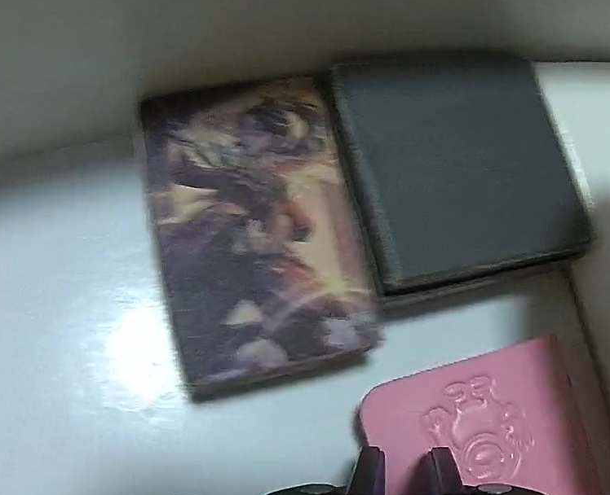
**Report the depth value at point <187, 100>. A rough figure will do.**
Roughly 18 centimetres

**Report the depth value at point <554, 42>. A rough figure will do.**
Roughly 20 centimetres

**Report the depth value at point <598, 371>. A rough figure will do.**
Roughly 19 centimetres

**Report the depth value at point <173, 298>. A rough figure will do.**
Roughly 16 centimetres

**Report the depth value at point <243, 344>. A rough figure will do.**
Roughly 16 centimetres

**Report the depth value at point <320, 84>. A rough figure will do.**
Roughly 19 centimetres

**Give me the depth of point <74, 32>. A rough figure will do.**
Roughly 15 centimetres

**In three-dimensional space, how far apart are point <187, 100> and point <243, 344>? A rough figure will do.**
Roughly 8 centimetres

